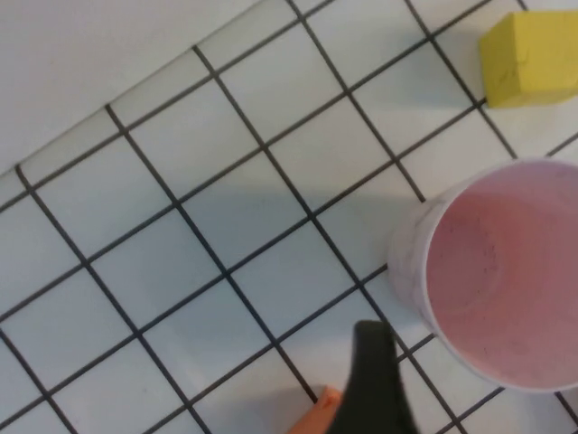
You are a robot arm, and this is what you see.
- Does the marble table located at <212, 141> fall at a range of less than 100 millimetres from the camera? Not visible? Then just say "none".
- none
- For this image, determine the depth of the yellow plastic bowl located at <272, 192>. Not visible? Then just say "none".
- none
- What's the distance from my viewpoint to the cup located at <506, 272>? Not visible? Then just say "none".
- Measured from the camera, the cup located at <506, 272> is 264 millimetres away.
